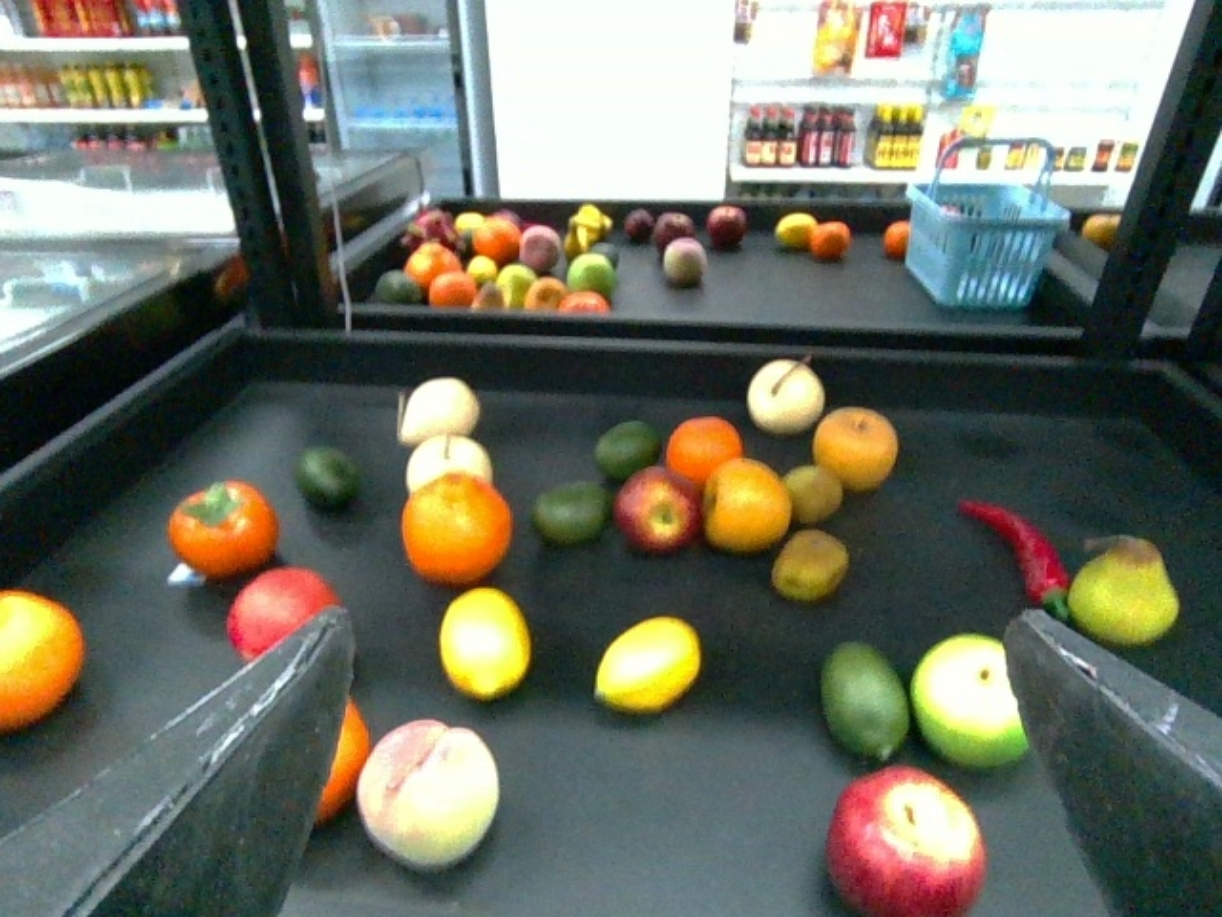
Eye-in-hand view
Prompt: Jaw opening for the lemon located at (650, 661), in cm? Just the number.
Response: 9

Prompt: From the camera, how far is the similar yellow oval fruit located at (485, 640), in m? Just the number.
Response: 0.57

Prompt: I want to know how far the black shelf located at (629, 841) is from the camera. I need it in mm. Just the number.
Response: 482

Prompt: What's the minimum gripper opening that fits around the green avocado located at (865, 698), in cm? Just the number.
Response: 6

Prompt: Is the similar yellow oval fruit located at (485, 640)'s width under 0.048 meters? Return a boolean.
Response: false

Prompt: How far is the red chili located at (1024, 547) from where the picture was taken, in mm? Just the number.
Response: 710

